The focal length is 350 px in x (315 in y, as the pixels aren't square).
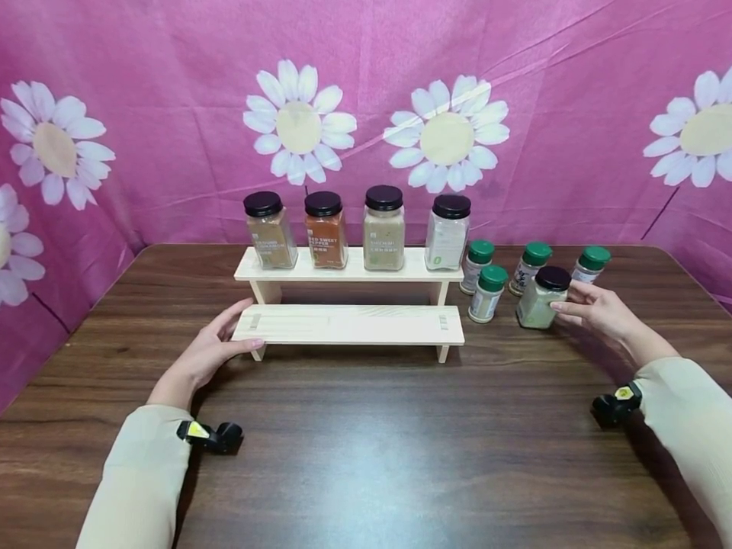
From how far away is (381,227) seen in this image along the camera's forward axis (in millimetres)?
406

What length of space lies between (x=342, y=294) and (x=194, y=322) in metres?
0.231

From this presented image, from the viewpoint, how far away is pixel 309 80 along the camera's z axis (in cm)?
50.5

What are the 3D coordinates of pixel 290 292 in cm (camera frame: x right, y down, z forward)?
(-12.5, 3.3, 58.6)

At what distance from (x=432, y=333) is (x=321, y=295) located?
21.0cm

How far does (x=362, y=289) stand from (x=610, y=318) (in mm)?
336

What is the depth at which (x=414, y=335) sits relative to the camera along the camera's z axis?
450 millimetres

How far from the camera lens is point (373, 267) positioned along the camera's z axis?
44.9 centimetres

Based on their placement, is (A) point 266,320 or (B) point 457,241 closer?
(B) point 457,241

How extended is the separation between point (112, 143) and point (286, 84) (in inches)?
11.81

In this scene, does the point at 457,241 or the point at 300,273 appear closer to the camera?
the point at 457,241

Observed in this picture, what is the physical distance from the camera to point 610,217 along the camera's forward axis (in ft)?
2.059

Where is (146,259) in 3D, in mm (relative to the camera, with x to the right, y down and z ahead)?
(-402, -29, 659)

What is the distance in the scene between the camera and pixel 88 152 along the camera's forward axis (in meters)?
0.573

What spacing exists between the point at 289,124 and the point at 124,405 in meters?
0.481

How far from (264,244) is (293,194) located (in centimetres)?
20.5

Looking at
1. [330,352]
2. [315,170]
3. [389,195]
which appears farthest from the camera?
[315,170]

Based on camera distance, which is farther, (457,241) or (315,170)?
(315,170)

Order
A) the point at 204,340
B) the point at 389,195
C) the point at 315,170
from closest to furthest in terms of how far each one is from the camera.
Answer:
the point at 389,195, the point at 204,340, the point at 315,170

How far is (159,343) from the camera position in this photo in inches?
20.27

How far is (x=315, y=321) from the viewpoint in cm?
47.2

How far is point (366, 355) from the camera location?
49.1 cm

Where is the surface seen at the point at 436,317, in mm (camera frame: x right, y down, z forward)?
(96, 64, 471)
